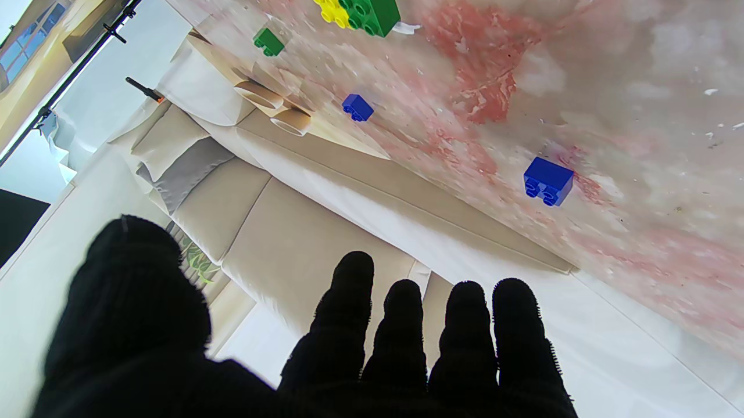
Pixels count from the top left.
the small blue brick near (x=548, y=179) physical width: 3.6 cm
the small blue brick near (x=548, y=179) or the green brick near (x=383, y=19) in front: the green brick
